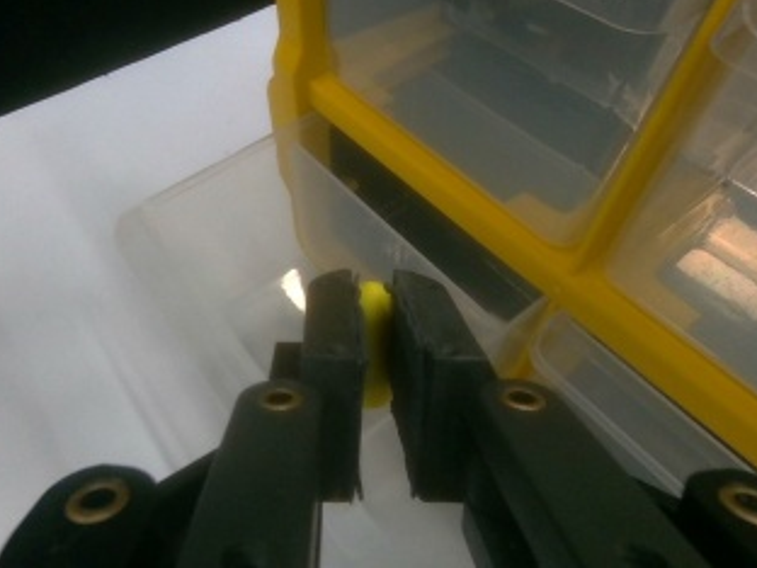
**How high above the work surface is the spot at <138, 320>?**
Roughly 0.0cm

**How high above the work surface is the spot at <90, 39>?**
Roughly 1.7cm

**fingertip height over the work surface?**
Roughly 14.6cm

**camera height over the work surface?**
Roughly 24.2cm

